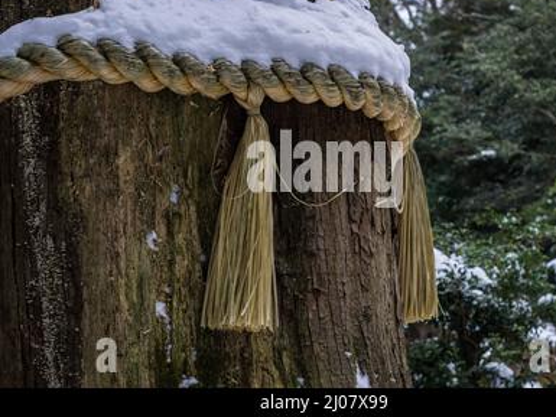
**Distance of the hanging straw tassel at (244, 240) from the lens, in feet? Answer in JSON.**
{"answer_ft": 9.4}

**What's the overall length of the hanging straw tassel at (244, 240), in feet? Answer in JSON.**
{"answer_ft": 1.6}

